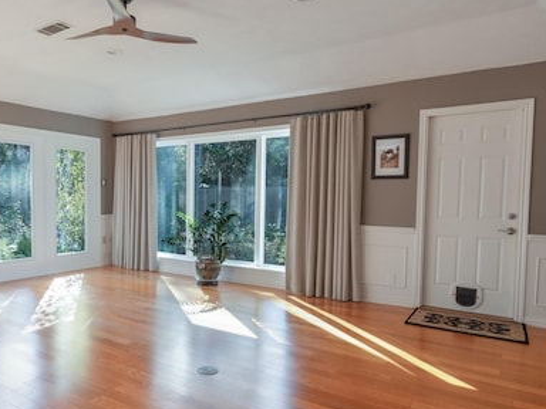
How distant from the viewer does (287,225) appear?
5.82m

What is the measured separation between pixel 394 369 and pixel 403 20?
9.72 ft

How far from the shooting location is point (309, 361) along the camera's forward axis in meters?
3.40

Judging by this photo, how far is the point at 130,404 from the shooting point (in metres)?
2.52

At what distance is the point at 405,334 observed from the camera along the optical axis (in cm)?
421

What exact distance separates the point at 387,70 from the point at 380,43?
0.51 meters

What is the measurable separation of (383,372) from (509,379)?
2.81ft

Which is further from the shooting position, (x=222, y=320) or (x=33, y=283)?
(x=33, y=283)

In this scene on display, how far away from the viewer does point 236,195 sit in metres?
6.45

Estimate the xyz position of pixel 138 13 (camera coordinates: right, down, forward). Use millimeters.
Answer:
(-1157, -1632, 3606)

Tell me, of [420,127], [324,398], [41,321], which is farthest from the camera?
[420,127]

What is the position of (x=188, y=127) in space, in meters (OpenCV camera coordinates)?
(-1.34, -1.21, 6.66)

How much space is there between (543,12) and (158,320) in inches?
171

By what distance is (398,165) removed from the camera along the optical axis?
5259 mm

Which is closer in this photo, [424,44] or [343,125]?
[424,44]

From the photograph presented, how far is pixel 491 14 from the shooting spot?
4.06 meters

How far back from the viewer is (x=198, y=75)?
5535 millimetres

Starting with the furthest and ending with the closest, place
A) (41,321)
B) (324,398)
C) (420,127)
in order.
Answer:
(420,127) → (41,321) → (324,398)

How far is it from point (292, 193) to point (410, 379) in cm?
300

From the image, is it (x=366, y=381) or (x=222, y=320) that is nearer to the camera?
(x=366, y=381)

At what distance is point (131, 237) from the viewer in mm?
7069

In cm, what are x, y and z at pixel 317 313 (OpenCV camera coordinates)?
(46, 119, 481)

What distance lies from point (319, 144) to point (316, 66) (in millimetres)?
946
